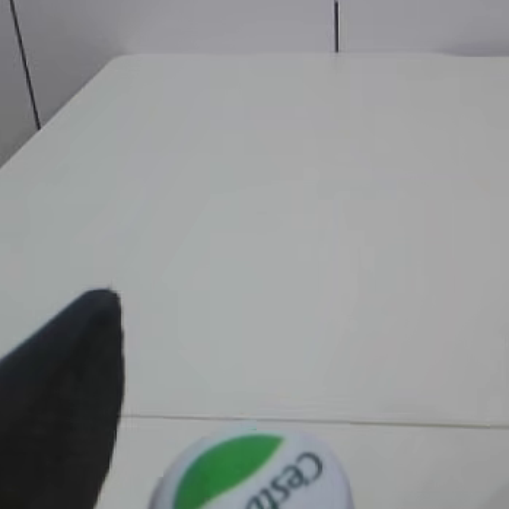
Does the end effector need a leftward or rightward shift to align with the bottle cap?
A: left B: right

A

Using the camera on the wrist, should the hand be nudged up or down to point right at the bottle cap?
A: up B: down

B

